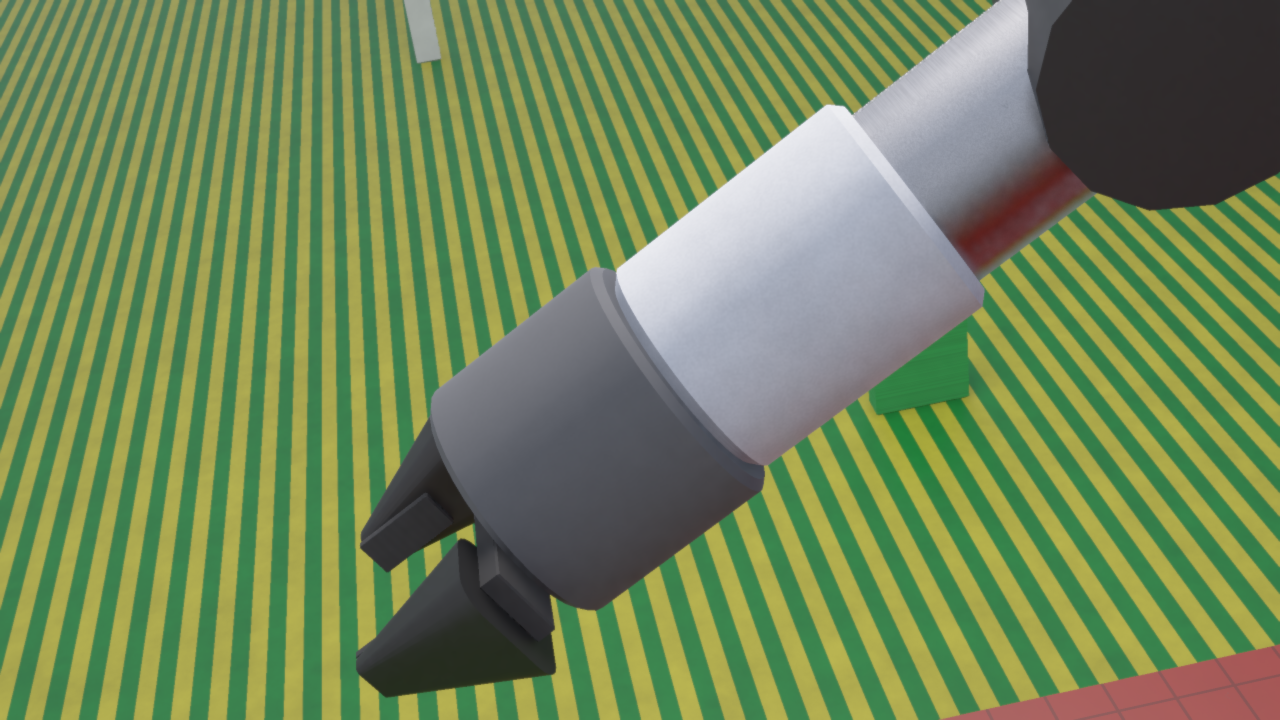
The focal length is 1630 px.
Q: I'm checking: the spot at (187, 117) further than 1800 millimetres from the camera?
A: yes
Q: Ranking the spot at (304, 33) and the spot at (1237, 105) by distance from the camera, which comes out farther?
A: The spot at (304, 33) is deeper.
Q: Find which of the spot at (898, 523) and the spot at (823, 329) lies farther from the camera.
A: Probably the spot at (898, 523).
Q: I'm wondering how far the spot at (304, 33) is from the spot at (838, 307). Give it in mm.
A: Looks like 3455 millimetres.
